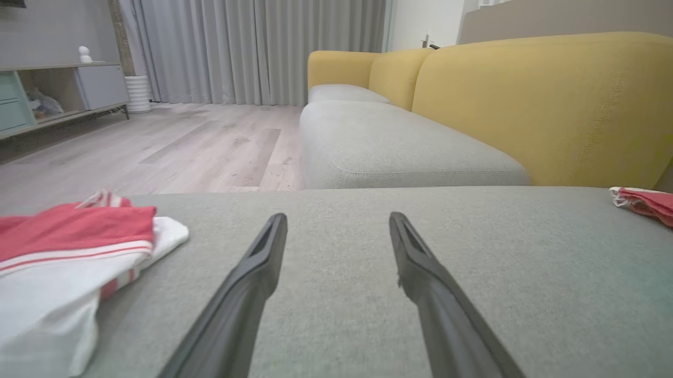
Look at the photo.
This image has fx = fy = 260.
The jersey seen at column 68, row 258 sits 187 mm from the camera.
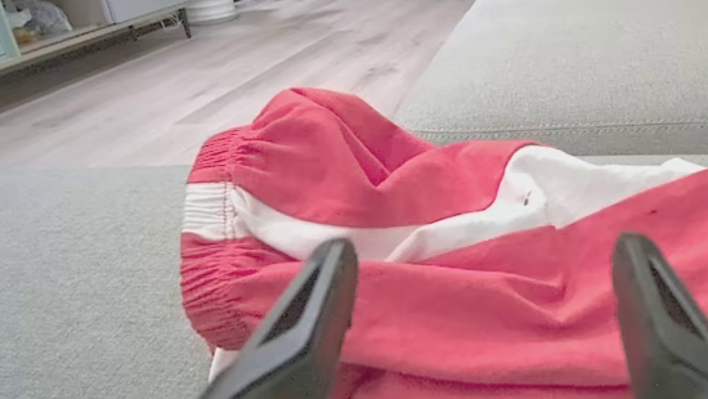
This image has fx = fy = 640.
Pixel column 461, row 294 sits 205 mm from the camera.
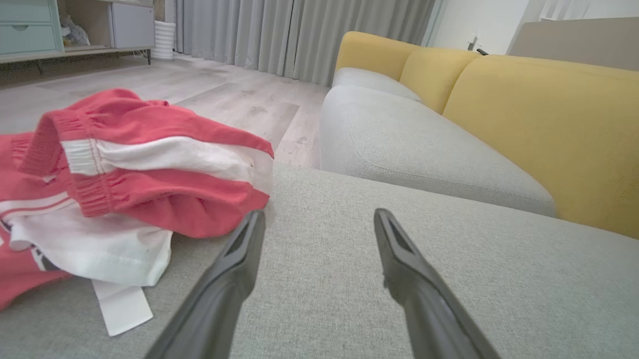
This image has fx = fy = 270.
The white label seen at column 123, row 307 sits 171 mm from the camera.
